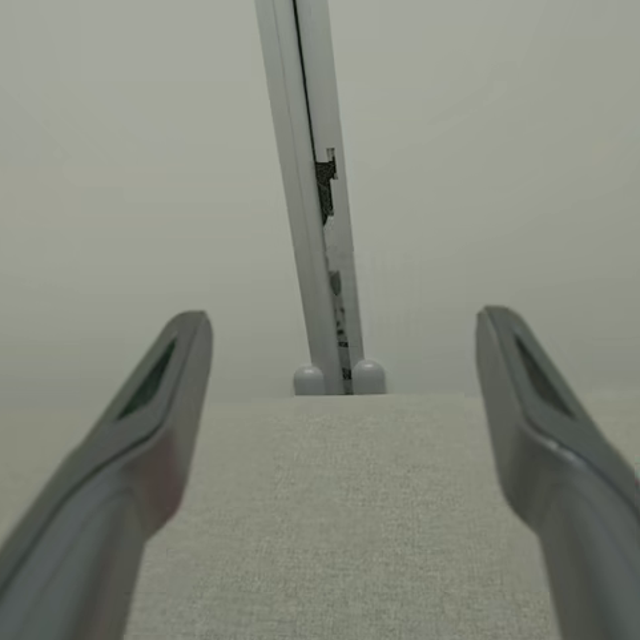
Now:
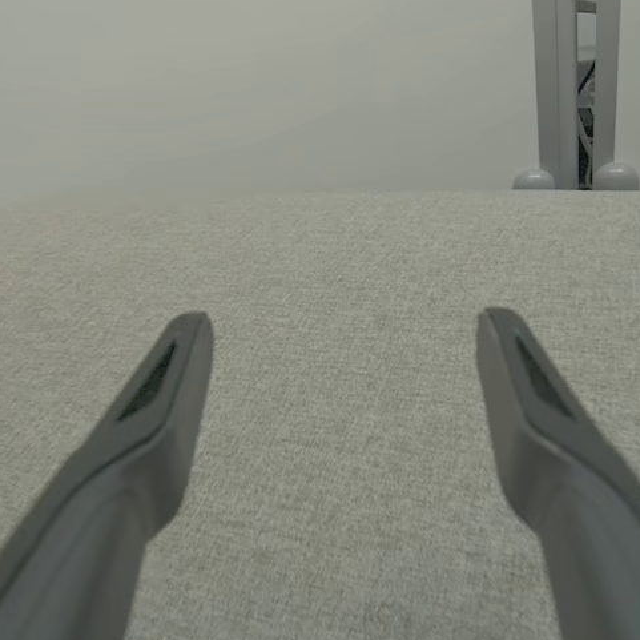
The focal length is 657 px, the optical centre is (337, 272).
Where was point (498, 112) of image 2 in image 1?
[277, 323]
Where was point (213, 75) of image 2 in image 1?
[46, 292]
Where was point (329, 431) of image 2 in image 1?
hidden
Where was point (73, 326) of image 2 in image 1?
out of view
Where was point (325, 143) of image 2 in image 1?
[142, 346]
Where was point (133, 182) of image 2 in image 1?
out of view
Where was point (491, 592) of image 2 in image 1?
out of view
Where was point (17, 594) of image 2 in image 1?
on the gripper
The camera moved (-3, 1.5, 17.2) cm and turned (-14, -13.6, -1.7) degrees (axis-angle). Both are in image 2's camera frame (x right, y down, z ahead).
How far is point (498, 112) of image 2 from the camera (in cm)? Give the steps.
Same point in image 1: (277, 323)
Lens distortion: small
With the camera's turn undone = (277, 323) rotated by (14, 13.6, 1.7) degrees = (436, 161)
Disparity in x = 436 - 498 = -62 px
Pixels from centre = 436 - 337 = 99 px
Depth = (focal length * move right - pixels from centre * move ahead) / disparity = (657 * (-3) - 99 * 17.2) / (-62) = (-1971 - 1702.8) / (-62) = -3673.8 / (-62) = 59.3 cm
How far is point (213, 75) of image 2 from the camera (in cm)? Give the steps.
Same point in image 1: (46, 292)
Lens distortion: small
With the camera's turn undone = (46, 292) rotated by (14, 13.6, 1.7) degrees = (216, 127)
Disparity in y = 127 - 75 = 52 px
Pixels from centre = 127 - 272 = -145 px
Depth = (focal length * move down - pixels from centre * move ahead) / disparity = (657 * 1.5 - (-145) * 17.2) / 52 = (985.5 - (-2494)) / 52 = 3479.5 / 52 = 66.9 cm
